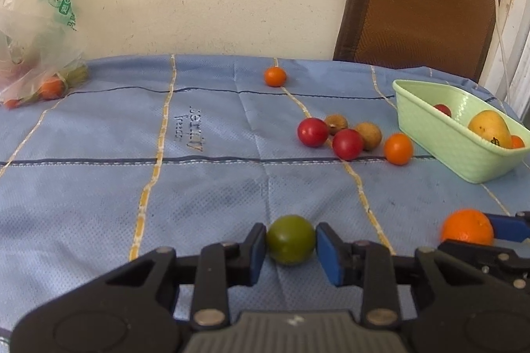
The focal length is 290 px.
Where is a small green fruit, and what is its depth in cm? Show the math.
Location: (290, 239)
Endpoints: (291, 214), (291, 266)
Span in pixels = 266 - 214 = 52 px
Actual span ≈ 2.8 cm
Depth = focal length · actual span / span in pixels = 290 · 2.8 / 52 = 15.6 cm
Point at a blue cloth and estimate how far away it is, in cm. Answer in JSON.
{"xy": [92, 167], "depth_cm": 19.1}
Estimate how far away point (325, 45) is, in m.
0.464
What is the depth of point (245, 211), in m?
0.187
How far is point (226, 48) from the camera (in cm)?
42.6
